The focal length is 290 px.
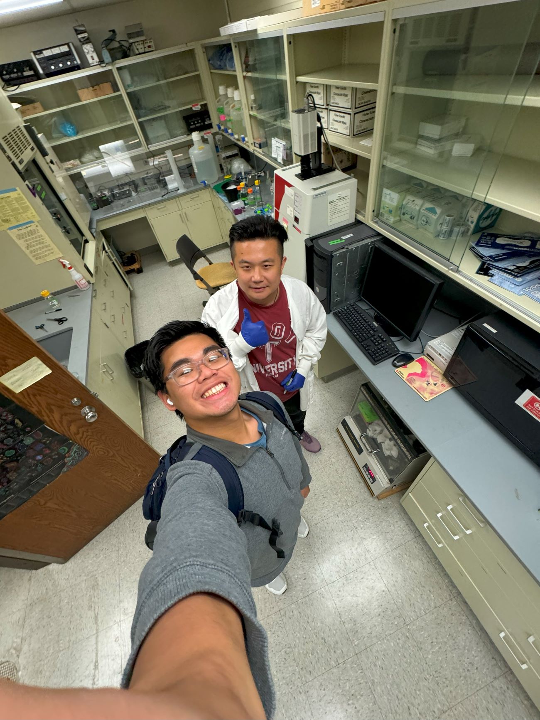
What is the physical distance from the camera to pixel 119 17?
3.10 meters

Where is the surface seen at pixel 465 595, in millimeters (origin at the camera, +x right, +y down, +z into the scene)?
(944, 1142, 1400)

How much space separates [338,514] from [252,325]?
132 cm

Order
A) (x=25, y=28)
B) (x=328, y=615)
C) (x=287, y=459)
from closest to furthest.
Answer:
(x=287, y=459)
(x=328, y=615)
(x=25, y=28)

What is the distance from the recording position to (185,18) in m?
3.28

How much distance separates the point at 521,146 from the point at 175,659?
6.68 feet

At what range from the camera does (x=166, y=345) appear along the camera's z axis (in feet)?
3.05

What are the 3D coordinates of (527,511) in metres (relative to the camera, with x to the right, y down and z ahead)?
(0.94, 0.55, 1.05)

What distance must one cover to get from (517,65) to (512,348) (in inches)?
37.5

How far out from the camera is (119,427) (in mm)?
1695

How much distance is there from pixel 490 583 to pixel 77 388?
205cm

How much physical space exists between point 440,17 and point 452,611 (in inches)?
102

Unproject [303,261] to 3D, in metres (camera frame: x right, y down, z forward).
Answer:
(0.22, -0.66, 1.92)

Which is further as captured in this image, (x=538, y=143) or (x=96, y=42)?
(x=96, y=42)

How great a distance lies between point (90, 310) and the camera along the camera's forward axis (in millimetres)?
2164

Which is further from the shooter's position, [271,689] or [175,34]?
[175,34]

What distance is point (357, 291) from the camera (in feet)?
6.31

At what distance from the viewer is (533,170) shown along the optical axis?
1.18 m

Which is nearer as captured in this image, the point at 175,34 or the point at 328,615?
the point at 328,615

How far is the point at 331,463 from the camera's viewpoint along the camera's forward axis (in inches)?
81.1

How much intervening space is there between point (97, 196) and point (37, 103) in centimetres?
95

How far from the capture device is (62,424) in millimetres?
1437

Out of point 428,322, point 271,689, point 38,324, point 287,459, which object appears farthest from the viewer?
point 38,324
